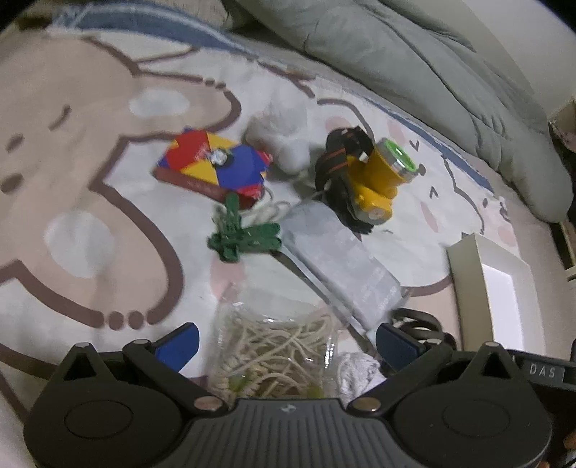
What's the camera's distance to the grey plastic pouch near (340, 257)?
I'd estimate 22.3cm.
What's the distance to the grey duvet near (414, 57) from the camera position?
Roughly 41.6cm from the viewpoint.
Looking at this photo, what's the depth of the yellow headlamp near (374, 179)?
It's about 24.2cm away.
